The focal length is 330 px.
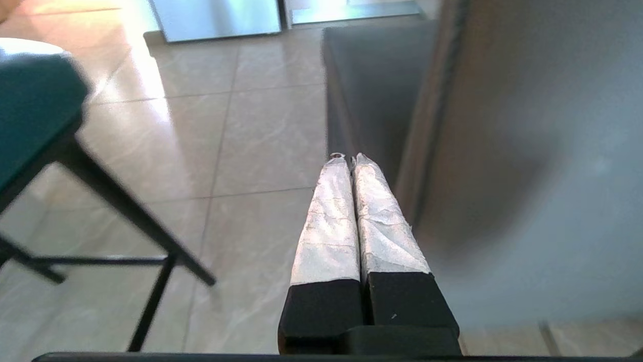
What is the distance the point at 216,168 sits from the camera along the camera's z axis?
1.105 meters

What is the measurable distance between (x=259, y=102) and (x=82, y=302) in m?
0.905

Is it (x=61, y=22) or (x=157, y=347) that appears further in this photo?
(x=61, y=22)

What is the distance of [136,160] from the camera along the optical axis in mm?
1144

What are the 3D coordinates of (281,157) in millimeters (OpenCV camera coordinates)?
(-133, -82, 1128)

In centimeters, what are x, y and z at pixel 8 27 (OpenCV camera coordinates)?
(-188.7, -92.4, 198.8)

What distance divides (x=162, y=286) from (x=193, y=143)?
2.238 feet

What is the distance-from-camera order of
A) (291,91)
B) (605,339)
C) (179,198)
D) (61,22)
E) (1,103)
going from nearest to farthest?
(1,103) → (605,339) → (179,198) → (291,91) → (61,22)

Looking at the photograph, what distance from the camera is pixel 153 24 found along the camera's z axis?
1.741 m

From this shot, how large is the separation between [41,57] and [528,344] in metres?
0.946

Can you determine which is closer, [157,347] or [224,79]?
[157,347]

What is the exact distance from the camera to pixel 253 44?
1.723 metres

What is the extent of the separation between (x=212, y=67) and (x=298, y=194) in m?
0.932

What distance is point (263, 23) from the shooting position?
171.9 centimetres

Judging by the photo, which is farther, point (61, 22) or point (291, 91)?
point (61, 22)

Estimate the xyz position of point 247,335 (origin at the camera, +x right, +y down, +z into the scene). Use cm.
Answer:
(-16.5, 34.2, 72.9)

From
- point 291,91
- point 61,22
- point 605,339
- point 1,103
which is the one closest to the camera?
point 1,103

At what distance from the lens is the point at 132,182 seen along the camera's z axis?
1.072 m

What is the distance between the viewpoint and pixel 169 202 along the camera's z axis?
1006 mm

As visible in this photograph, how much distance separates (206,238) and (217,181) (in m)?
0.220

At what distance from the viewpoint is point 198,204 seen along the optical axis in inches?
39.32

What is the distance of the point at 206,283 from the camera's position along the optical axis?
794mm

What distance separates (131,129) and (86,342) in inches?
31.77
